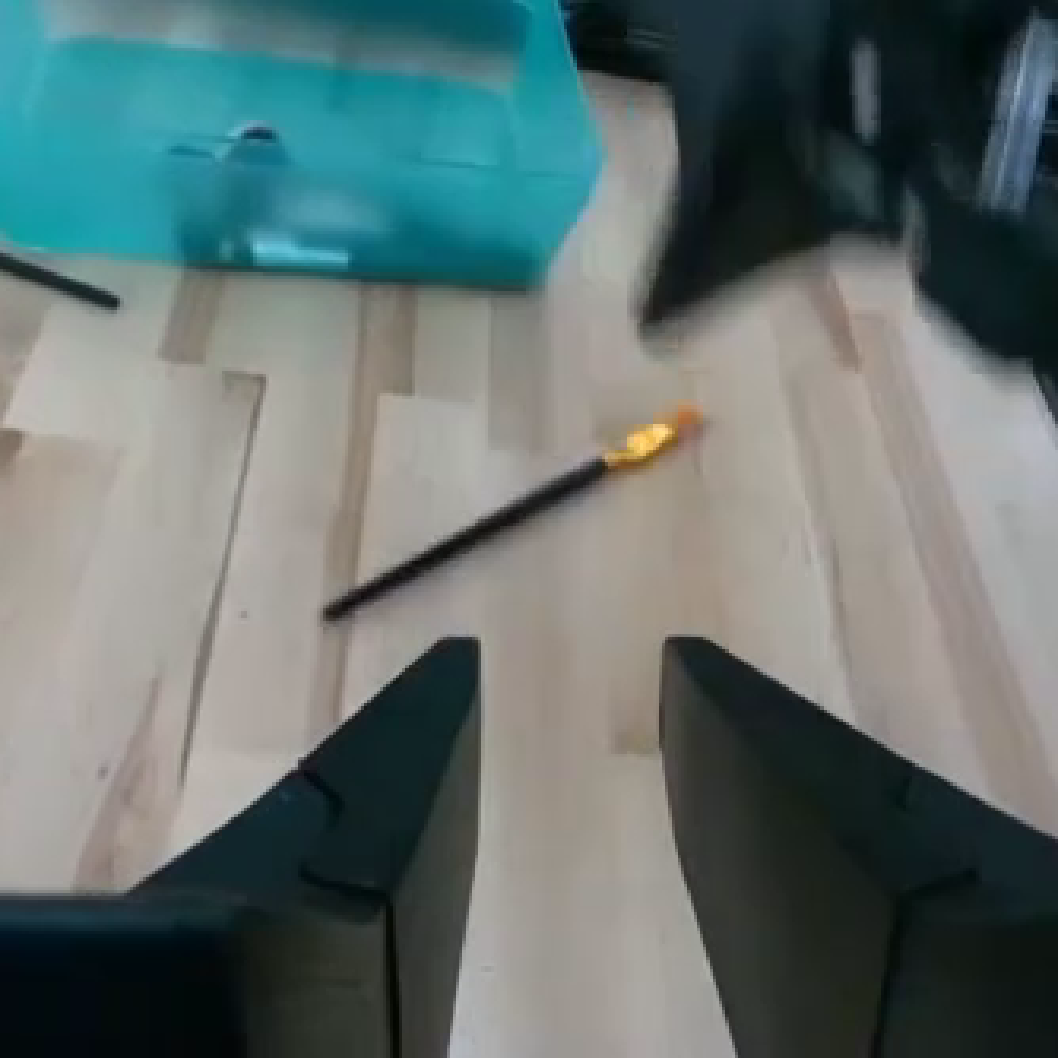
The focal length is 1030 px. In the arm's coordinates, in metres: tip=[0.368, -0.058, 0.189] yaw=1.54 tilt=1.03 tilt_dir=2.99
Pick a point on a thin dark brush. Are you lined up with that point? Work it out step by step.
Thin dark brush: at (492, 527)
Spot straight below the gripper: (366, 1050)
Gap right in the picture ≈ 0.034 m
Gap up in the picture ≈ 0.174 m
Picture right, in the arm's axes = (cos(yaw), sin(yaw)) = (cos(1.54), sin(1.54)) = (0.031, 1.000)
Picture up, in the arm's axes = (-sin(yaw), cos(yaw)) = (-1.000, 0.031)
Move = gap right * picture right + gap up * picture up = 0.034 * (0.031, 1.000) + 0.174 * (-1.000, 0.031) = (-0.173, 0.039) m
Goal = tip + move = (0.368, -0.058) + (-0.173, 0.039) = (0.195, -0.019) m
Distance to move = sqrt((-0.173)^2 + 0.039^2) = 0.177 m
Lined up (within 0.02 m)? 0.177 >= 0.02, so no
